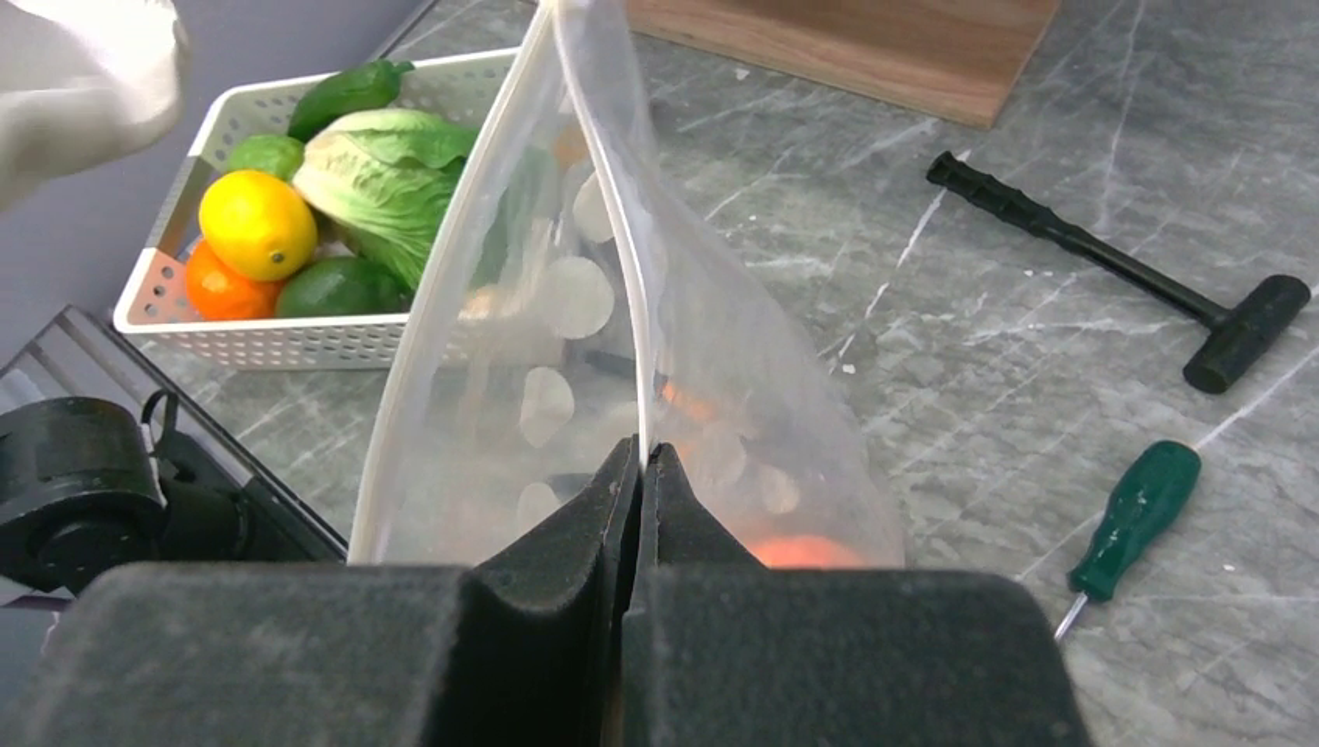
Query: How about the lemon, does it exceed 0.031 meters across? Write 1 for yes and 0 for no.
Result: 1
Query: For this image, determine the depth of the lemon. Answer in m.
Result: 0.408
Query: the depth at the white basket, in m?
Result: 0.477
